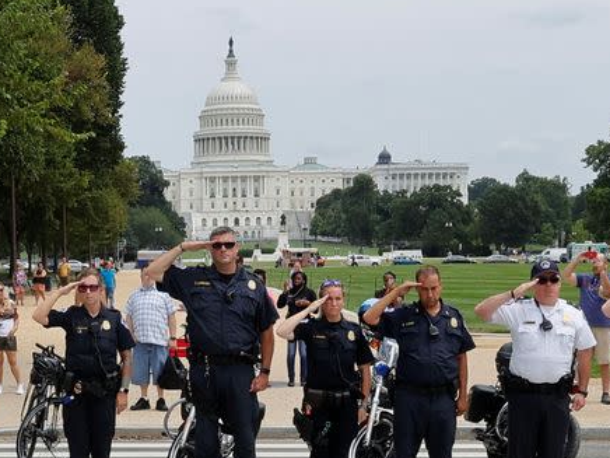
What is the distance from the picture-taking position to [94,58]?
51916 mm

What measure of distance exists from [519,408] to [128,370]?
2910mm

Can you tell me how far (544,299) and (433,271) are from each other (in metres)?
0.85

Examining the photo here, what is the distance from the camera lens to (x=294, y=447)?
46.4 feet

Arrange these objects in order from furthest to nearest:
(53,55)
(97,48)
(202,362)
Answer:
(97,48) → (53,55) → (202,362)

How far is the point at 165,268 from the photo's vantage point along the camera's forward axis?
9.41 meters

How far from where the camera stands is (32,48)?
3395cm

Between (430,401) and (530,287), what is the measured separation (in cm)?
110

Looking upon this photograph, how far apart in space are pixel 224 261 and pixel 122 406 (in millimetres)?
1545

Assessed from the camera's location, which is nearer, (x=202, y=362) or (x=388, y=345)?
(x=202, y=362)

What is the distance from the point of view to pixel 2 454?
1328 cm

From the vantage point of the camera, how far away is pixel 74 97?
4179cm

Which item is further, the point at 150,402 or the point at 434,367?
the point at 150,402

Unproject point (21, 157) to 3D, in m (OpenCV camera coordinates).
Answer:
(-8.69, -2.19, 41.26)

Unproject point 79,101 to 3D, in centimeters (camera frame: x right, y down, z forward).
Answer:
(-811, -457, 4833)

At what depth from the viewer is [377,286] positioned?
172ft

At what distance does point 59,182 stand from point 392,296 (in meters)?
43.9

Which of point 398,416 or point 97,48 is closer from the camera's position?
point 398,416

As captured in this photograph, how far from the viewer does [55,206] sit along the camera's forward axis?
61.8m

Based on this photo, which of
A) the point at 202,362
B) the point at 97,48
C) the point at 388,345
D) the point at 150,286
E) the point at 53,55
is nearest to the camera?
the point at 202,362

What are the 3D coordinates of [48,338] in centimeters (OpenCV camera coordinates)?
(-561, 238, 2935)

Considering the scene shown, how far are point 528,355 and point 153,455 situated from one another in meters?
4.98

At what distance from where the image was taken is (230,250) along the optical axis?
9294 mm
